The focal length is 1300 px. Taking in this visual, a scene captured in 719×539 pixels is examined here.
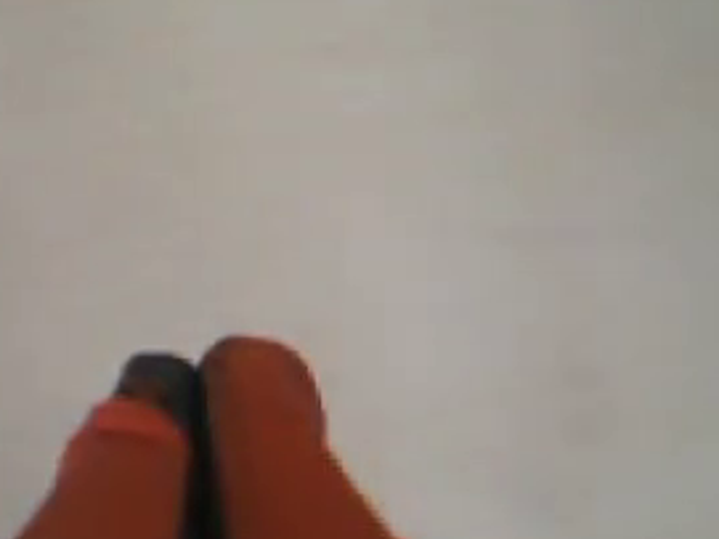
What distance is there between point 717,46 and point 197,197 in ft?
0.266

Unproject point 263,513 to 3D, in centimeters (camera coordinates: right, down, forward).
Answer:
(-0.6, 1.6, 8.9)

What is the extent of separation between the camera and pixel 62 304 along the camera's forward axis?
0.657 feet

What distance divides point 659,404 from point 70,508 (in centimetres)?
15.3

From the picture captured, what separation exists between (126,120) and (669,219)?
0.282 ft

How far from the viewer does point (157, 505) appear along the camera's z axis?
3.50 inches

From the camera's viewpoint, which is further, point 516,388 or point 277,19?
point 516,388

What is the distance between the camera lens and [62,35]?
0.600ft

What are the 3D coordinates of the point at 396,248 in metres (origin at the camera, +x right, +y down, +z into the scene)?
(0.006, -0.003, 0.206)

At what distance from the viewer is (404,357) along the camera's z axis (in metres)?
0.214

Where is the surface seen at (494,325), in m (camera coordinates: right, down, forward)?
(0.021, 0.008, 0.214)

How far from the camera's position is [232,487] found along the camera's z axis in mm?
92

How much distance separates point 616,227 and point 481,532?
0.188 ft

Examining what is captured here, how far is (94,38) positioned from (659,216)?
92 millimetres

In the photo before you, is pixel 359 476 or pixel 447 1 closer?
pixel 447 1

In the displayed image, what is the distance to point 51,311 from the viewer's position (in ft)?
0.658

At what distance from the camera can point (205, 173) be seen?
0.196 m

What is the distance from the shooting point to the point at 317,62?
0.628 ft

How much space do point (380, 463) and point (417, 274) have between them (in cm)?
3.4

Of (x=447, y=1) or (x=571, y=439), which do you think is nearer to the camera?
(x=447, y=1)

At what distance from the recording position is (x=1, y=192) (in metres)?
0.191
